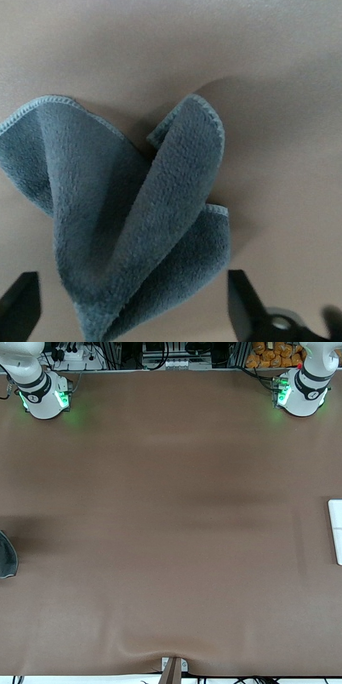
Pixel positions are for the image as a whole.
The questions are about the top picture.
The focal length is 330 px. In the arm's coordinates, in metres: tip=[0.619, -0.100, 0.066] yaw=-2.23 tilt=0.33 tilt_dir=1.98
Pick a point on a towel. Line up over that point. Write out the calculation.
Towel: at (128, 230)
Spot straight below the gripper: (134, 275)
Error right in the picture: about -0.003 m
Error up in the picture: about 0.023 m
Picture right, in the arm's axes = (cos(yaw), sin(yaw)) = (cos(-2.23), sin(-2.23)) = (-0.612, -0.790)
Picture up, in the arm's axes = (-sin(yaw), cos(yaw)) = (0.790, -0.612)
Move = error right * picture right + error up * picture up = -0.003 * (-0.612, -0.790) + 0.023 * (0.790, -0.612) = (0.020, -0.012) m
Target = tip + move = (0.619, -0.100) + (0.020, -0.012) = (0.639, -0.112) m
Length of the move = sqrt(0.020^2 + (-0.012)^2) = 0.023 m
Lined up to begin with (within 0.02 m)? 0.023 >= 0.02, so no
